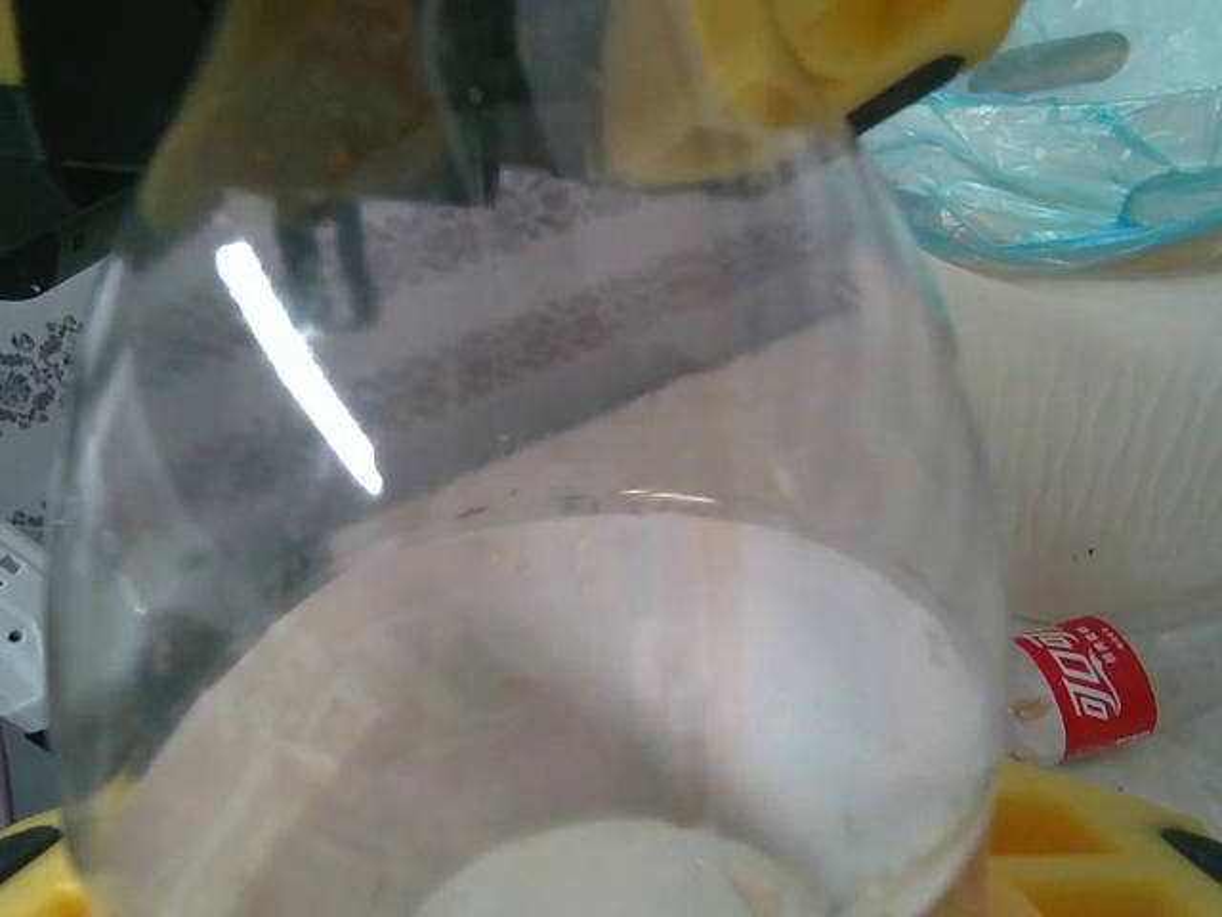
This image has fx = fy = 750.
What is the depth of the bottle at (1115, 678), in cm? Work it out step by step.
Real span: about 5.6 cm
Edges: (1115, 627), (1115, 746)
Apparent span = 746 - 627 = 119 px
Depth = focal length * real span / apparent span = 750 * 5.6 / 119 = 35.3 cm
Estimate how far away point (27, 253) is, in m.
0.180
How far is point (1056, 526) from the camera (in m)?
0.396
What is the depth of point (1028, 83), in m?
0.466
